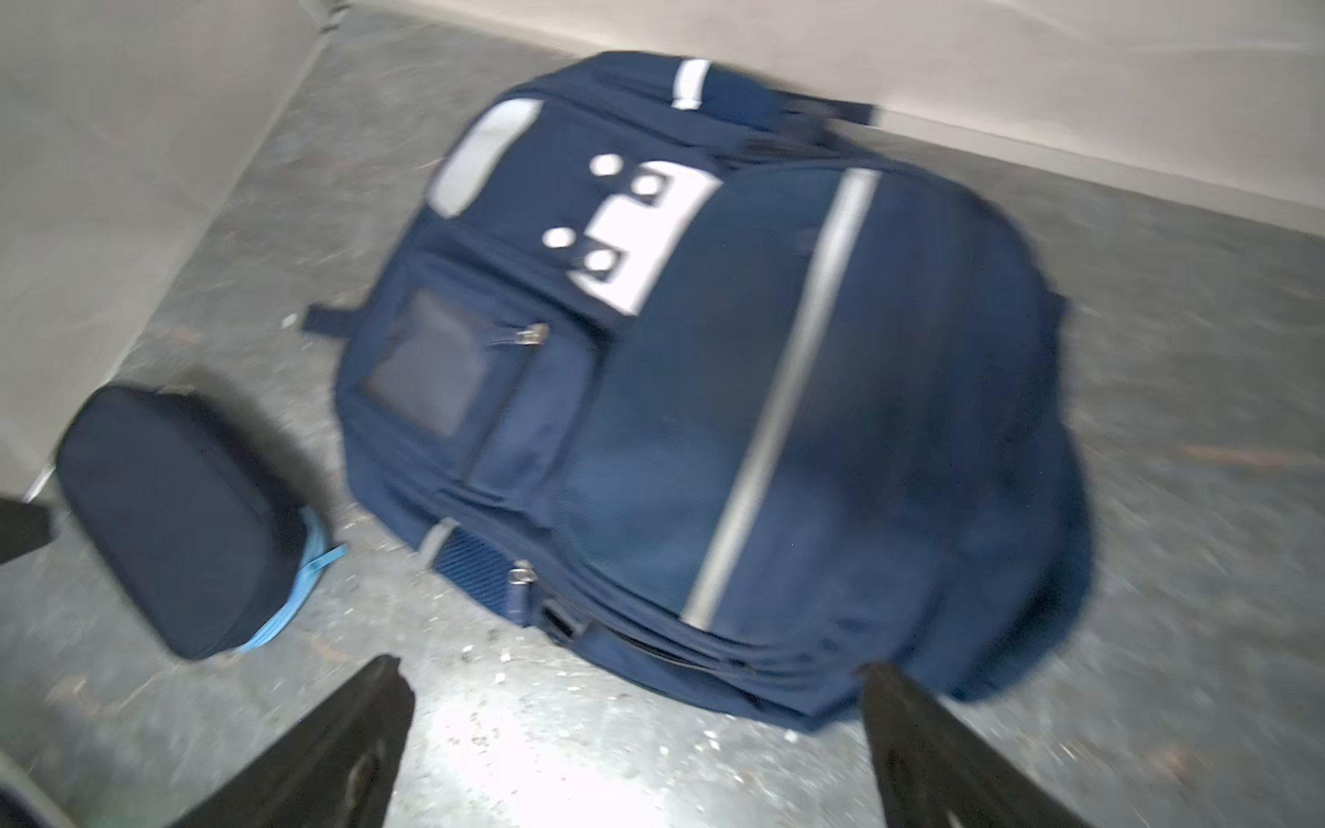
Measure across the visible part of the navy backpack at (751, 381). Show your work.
Physical size ~ 31.2 cm
Opposite edges: (566, 646), (905, 163)
Apparent size = sqrt((905 - 566)**2 + (646 - 163)**2) = 590 px
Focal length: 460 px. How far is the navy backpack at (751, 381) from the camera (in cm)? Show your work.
Depth = focal length * physical size / apparent size = 460 * 31.2 / 590 = 24.3 cm
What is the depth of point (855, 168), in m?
0.249
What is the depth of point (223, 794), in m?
0.061
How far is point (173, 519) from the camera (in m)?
0.334
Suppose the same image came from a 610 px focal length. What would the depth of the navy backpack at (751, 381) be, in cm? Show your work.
Depth = focal length * physical size / apparent size = 610 * 31.2 / 590 = 32.3 cm
